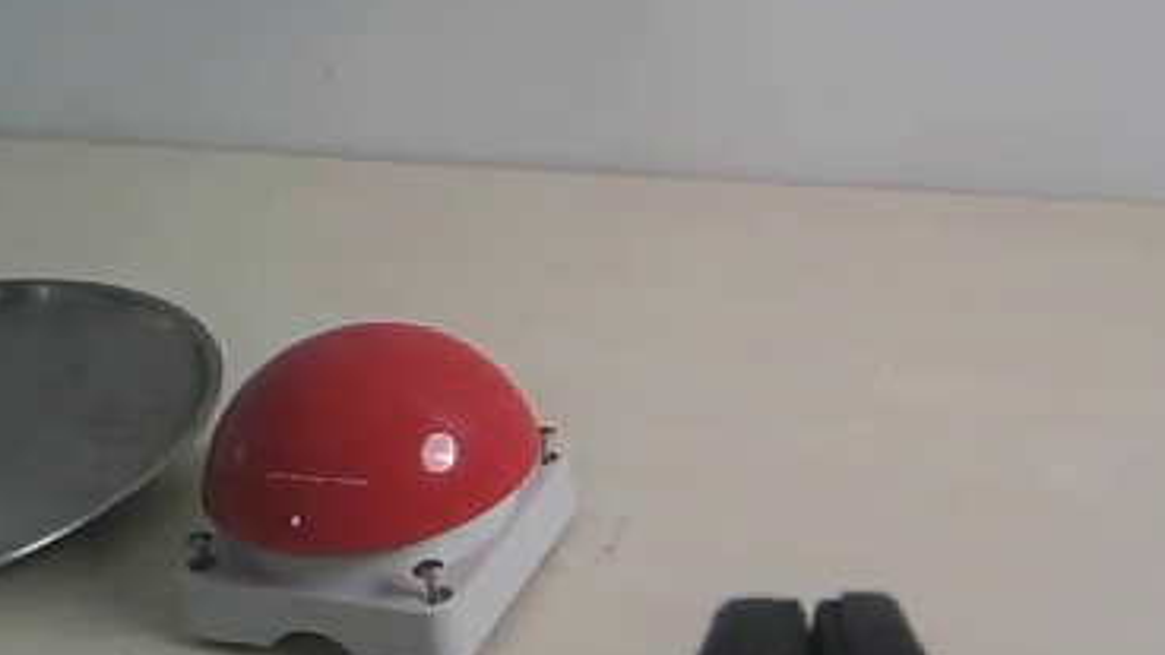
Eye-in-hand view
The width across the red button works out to nine centimetres.
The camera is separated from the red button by forty-one centimetres.
